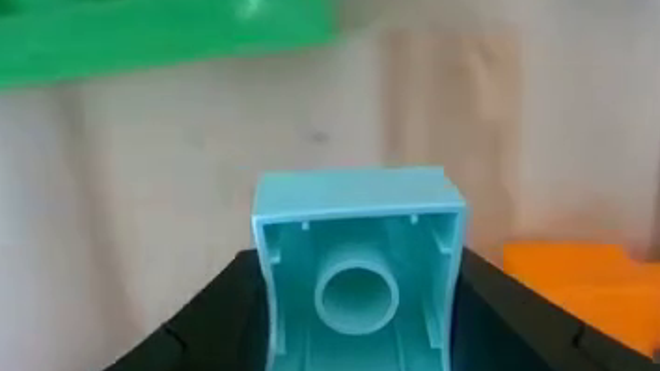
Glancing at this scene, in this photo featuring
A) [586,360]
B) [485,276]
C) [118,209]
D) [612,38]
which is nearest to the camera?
[586,360]

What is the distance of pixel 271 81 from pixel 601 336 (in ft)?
0.444

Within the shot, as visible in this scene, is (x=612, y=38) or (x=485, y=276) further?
(x=612, y=38)

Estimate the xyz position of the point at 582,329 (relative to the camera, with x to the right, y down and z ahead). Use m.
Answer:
(0.031, 0.018, 0.076)

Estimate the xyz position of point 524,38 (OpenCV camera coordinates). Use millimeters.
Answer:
(58, -44, 181)

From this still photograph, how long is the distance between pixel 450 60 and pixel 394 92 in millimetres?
19

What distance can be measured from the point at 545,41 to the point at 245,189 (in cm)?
10.4

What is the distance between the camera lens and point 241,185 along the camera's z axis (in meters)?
0.202

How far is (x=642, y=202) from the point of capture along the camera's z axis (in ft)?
0.650

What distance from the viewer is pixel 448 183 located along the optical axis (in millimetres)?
99

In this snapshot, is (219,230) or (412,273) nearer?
(412,273)

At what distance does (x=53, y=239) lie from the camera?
21.1 cm

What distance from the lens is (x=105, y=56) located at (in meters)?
0.155

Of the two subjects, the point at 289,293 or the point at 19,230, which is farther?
the point at 19,230

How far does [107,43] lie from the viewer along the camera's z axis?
6.06 inches

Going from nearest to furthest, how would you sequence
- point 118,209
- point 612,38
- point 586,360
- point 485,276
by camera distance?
point 586,360, point 485,276, point 612,38, point 118,209

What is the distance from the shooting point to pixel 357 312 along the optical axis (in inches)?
3.97

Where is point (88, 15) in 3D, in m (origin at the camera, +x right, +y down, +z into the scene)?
(-0.063, -0.044, 0.152)

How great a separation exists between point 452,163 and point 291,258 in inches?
4.30

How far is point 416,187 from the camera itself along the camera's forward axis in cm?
9.9

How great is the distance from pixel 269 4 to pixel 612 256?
0.430ft

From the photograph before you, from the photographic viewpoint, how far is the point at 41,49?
0.155 meters

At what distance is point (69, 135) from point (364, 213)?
0.142 m
